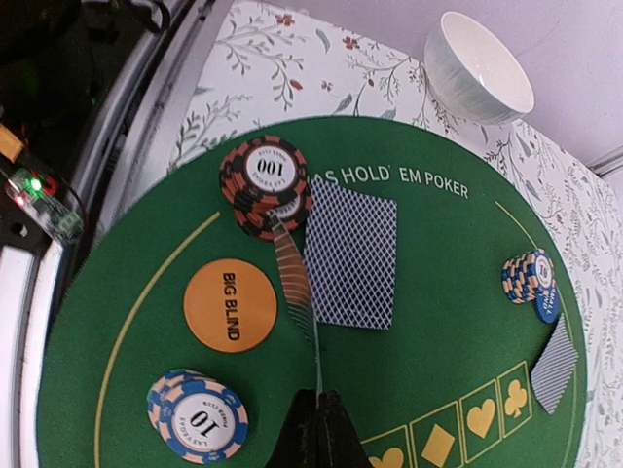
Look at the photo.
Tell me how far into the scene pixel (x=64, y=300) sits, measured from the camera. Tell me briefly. The depth is 134 mm.
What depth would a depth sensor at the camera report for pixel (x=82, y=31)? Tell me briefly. Approximately 123 mm.
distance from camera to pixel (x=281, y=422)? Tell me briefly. About 156 mm from the camera.
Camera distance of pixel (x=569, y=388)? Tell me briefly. About 248 mm.
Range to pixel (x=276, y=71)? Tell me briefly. About 227 mm.
